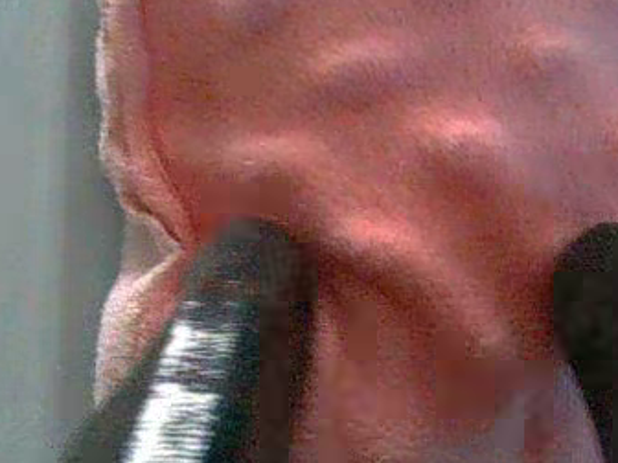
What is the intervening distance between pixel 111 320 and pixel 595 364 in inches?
2.61

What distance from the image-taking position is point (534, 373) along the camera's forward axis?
0.10 metres

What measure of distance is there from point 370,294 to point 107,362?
3.9cm

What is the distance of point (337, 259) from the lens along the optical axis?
98mm

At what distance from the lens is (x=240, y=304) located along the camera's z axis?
80 mm

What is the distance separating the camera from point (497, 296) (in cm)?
9.8

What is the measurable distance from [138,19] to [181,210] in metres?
0.03

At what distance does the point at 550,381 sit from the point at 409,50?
0.05 meters

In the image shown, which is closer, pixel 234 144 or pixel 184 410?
pixel 184 410

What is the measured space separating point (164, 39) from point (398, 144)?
0.04 m

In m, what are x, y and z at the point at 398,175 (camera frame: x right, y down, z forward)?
(0.012, -0.007, 0.098)

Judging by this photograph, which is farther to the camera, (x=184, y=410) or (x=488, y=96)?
(x=488, y=96)

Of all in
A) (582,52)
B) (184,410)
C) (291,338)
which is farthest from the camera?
(582,52)

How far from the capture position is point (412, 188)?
0.10 metres

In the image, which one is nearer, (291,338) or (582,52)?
(291,338)

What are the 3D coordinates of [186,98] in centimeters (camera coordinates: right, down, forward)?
(-1.8, -2.0, 11.3)

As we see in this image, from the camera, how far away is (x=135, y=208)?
0.11m

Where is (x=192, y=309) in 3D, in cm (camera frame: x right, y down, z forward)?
(-1.2, 0.8, 7.9)

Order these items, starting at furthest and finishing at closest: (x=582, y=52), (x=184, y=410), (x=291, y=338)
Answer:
(x=582, y=52), (x=291, y=338), (x=184, y=410)

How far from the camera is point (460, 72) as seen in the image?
100 millimetres

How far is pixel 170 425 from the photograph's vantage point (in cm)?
6.4

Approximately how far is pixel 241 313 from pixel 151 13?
0.06m

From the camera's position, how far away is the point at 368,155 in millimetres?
99
